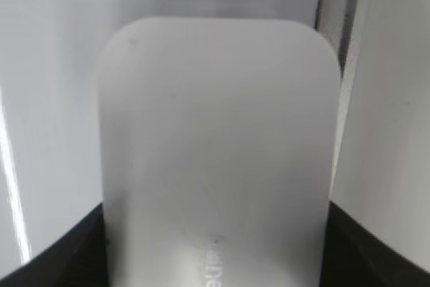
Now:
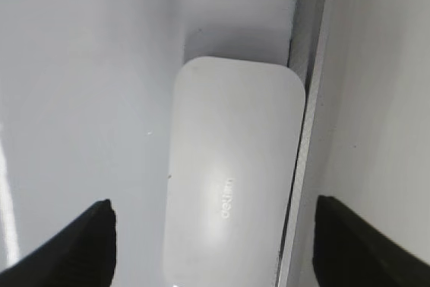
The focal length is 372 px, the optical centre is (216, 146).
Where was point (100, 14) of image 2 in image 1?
out of view
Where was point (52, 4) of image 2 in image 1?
out of view
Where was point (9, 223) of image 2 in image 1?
out of view
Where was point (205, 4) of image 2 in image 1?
out of view
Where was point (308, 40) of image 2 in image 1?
out of view
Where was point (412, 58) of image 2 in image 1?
out of view
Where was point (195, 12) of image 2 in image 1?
out of view
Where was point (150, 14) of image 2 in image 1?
out of view
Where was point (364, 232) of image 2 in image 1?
on the gripper
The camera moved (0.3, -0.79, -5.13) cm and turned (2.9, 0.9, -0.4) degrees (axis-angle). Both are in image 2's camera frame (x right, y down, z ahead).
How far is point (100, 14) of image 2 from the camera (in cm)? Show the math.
Match in image 1: out of view, so can't triangulate
Estimated depth ≈ 19.1 cm
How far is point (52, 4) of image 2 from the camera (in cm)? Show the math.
Match in image 1: out of view, so can't triangulate
Estimated depth ≈ 19.0 cm
